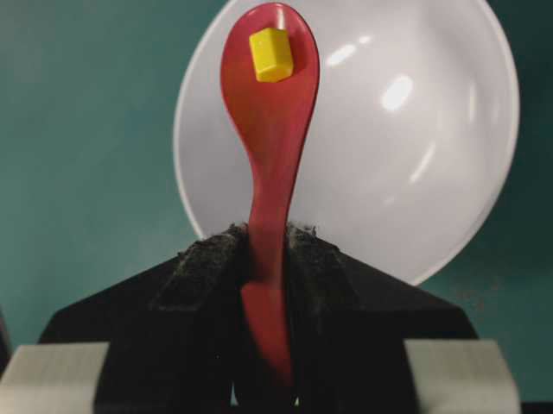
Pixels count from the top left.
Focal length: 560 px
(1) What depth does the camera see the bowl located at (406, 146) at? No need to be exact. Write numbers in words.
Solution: Twenty-six centimetres
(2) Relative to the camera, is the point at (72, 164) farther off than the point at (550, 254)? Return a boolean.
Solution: True
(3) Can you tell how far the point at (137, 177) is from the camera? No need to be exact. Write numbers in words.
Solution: Thirty-seven centimetres
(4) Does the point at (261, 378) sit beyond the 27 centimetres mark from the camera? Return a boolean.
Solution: False
